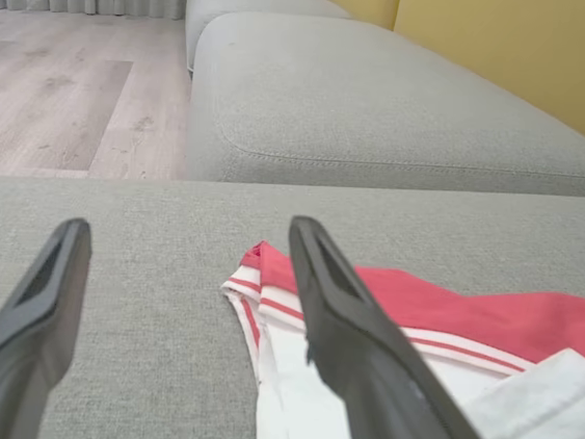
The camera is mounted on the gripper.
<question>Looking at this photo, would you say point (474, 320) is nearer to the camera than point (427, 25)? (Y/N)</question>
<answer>Y</answer>
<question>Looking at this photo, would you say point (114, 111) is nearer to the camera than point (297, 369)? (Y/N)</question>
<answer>N</answer>
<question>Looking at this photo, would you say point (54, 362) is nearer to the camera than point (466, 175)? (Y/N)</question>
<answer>Y</answer>
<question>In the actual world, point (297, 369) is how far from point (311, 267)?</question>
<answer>140 millimetres</answer>
